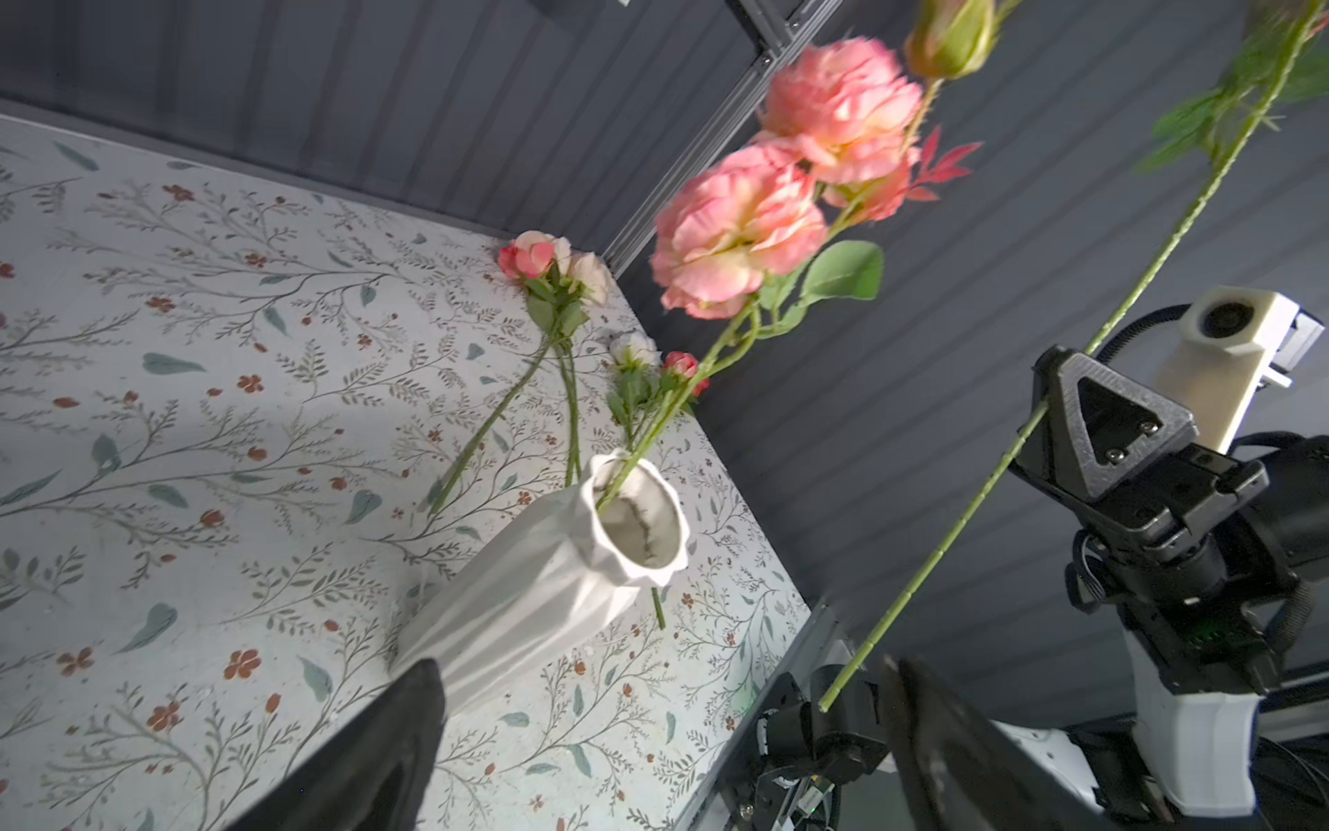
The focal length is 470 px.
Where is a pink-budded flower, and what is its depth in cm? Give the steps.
Pixel: (740, 226)
Edges: (691, 180), (765, 276)
Size in pixels = sqrt((765 - 691)^2 + (276 - 180)^2) = 121 px
True size: about 4.5 cm
Distance = focal length * true size / size in pixels = 470 * 4.5 / 121 = 17.5 cm
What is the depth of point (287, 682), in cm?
29.6
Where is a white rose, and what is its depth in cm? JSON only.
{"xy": [592, 275], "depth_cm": 73.3}
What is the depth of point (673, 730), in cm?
47.0
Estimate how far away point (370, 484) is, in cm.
39.5
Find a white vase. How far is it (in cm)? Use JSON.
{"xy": [565, 566], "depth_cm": 23.1}
